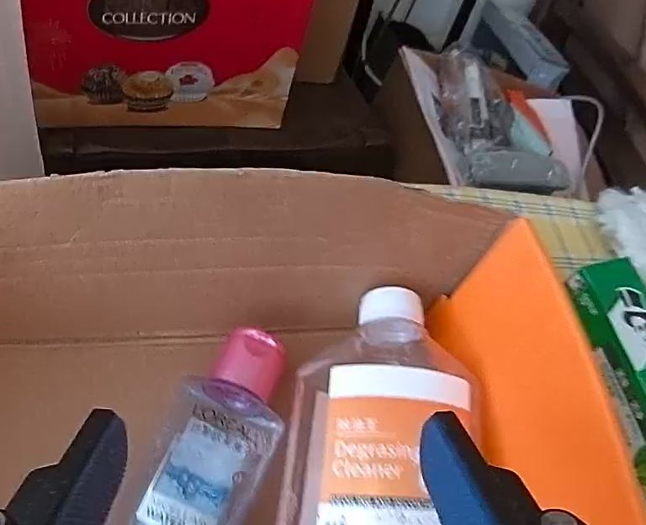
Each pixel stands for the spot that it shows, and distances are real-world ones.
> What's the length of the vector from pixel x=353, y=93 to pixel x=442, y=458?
approx. 662mm
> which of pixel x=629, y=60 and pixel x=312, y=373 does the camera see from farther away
pixel x=629, y=60
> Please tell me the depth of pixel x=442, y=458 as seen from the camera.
approx. 99mm
